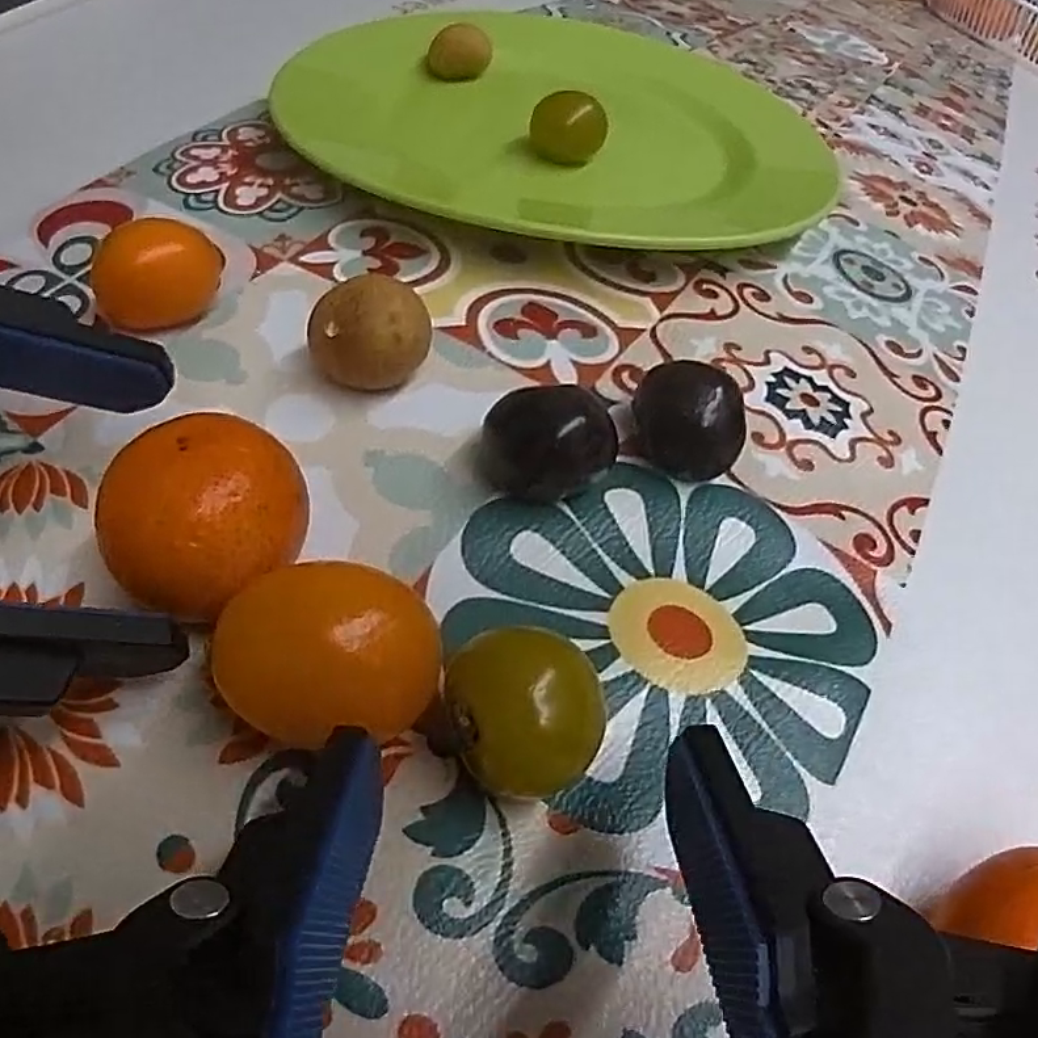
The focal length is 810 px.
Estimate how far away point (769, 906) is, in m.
0.076
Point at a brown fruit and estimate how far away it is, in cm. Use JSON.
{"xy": [372, 333], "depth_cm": 17.6}
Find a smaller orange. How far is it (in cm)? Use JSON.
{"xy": [330, 655], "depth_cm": 12.2}
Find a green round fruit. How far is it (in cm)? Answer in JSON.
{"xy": [526, 710], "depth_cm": 12.4}
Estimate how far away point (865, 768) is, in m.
0.149
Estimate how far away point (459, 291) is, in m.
0.222
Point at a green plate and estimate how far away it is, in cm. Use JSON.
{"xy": [644, 189], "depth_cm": 26.6}
